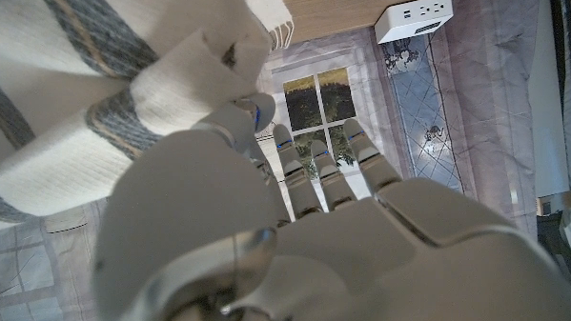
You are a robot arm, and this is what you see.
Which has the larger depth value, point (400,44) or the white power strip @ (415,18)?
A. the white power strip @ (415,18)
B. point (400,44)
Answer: B.
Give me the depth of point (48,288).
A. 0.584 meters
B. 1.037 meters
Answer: A.
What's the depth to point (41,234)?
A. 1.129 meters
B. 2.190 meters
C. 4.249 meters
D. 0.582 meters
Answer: D.
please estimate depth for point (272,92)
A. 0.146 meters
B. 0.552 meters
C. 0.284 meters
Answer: B.
